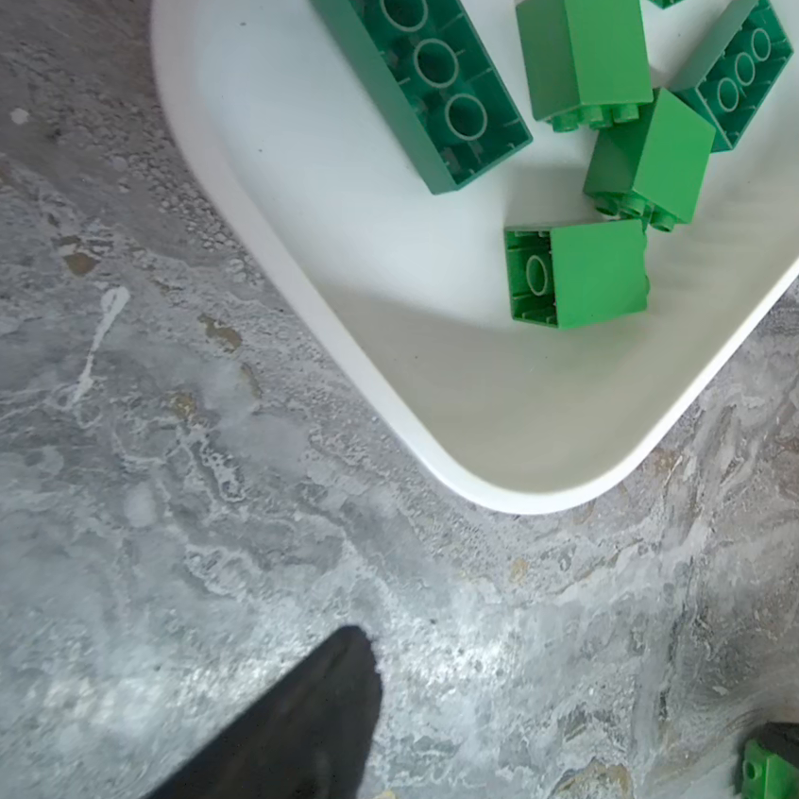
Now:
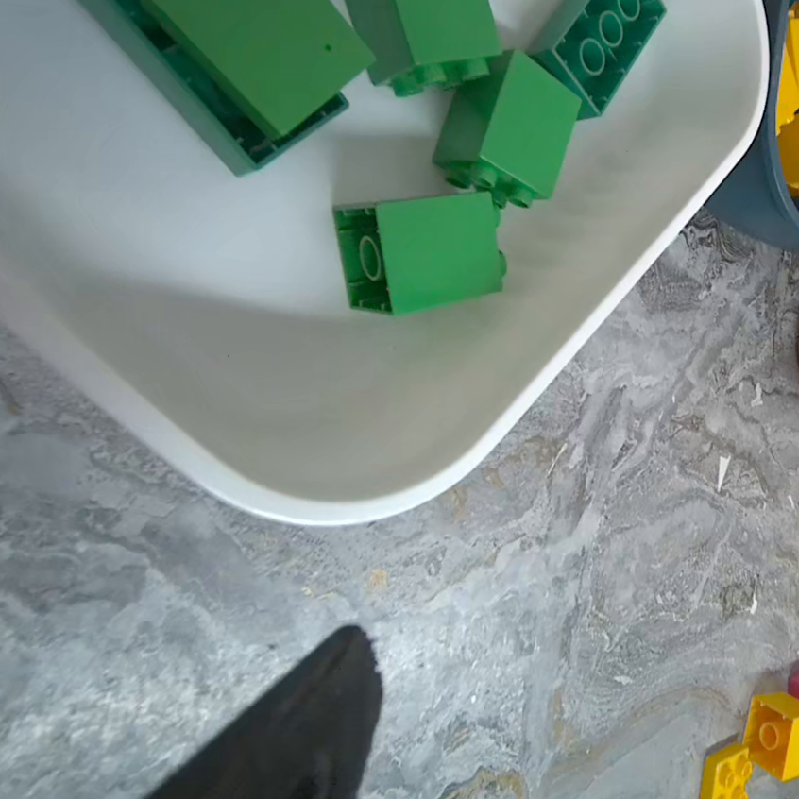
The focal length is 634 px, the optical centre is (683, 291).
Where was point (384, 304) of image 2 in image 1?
[550, 318]
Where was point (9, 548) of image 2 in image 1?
[247, 512]
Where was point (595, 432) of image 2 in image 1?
[707, 447]
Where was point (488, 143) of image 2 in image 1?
[640, 175]
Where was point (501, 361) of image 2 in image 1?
[649, 375]
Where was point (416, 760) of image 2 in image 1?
[541, 743]
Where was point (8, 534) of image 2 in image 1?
[247, 500]
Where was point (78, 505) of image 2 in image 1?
[297, 480]
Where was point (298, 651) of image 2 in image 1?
[452, 628]
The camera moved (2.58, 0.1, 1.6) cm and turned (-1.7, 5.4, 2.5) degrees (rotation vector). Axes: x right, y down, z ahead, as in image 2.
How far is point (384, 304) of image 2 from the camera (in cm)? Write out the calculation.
Match in image 1: (550, 318)
Lens distortion: small
Without the rotation = (550, 318) rotated by (1.7, -5.4, -2.5) degrees = (487, 307)
Parallax in x = 487 - 384 = 103 px
Pixels from centre = 487 - 683 = -196 px
Depth = (focal length · move right - pixels from centre · move ahead) / parallax = (634 · 2.58 - (-196) · 1.6) / 103 = (1635.72 - (-313.6)) / 103 = 1949.32 / 103 = 18.9 cm
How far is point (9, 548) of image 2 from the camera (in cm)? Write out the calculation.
Match in image 1: (247, 512)
Lens distortion: small, but non-square pixels can throw off triangulation
Depth by eye ≈ 15.5 cm
